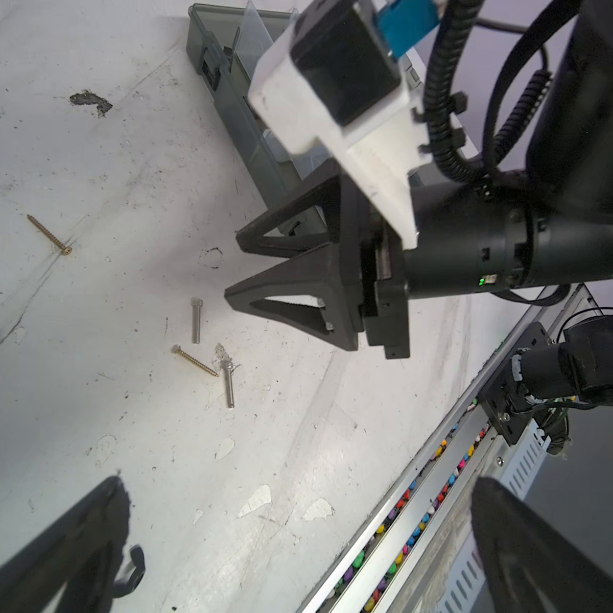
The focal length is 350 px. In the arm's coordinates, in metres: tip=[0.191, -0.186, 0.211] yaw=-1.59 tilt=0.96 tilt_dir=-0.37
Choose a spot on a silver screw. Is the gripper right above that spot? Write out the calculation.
Silver screw: pixel (195, 301)
Going straight down, the gripper lands at: (183, 478)
Error right in the picture ≈ -0.007 m, ignoring height (the point only appears right of the landing spot because of the viewpoint)
Error up in the picture ≈ 0.130 m
Picture right, in the arm's axes = (cos(yaw), sin(yaw)) = (cos(-1.59), sin(-1.59)) = (-0.019, -1.000)
Picture up, in the arm's axes = (-sin(yaw), cos(yaw)) = (1.000, -0.019)
Move = error right × picture right + error up × picture up = -0.007 × (-0.019, -1.000) + 0.130 × (1.000, -0.019) = (0.130, 0.005) m
Goal = tip + move = (0.191, -0.186) + (0.130, 0.005) = (0.321, -0.181) m
Length of the move = √(0.130² + 0.005²) = 0.130 m
Lined up (within 0.02 m)? 0.130 ≥ 0.02, so no
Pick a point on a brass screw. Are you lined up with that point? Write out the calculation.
Brass screw: pixel (66, 250)
Going straight down, the gripper lands at: (183, 478)
Error right in the picture ≈ -0.108 m
Error up in the picture ≈ 0.149 m
Picture right, in the arm's axes = (cos(yaw), sin(yaw)) = (cos(-1.59), sin(-1.59)) = (-0.019, -1.000)
Picture up, in the arm's axes = (-sin(yaw), cos(yaw)) = (1.000, -0.019)
Move = error right × picture right + error up × picture up = -0.108 × (-0.019, -1.000) + 0.149 × (1.000, -0.019) = (0.151, 0.105) m
Goal = tip + move = (0.191, -0.186) + (0.151, 0.105) = (0.342, -0.081) m
Length of the move = √(0.151² + 0.105²) = 0.184 m
Lined up (within 0.02 m)? 0.184 ≥ 0.02, so no
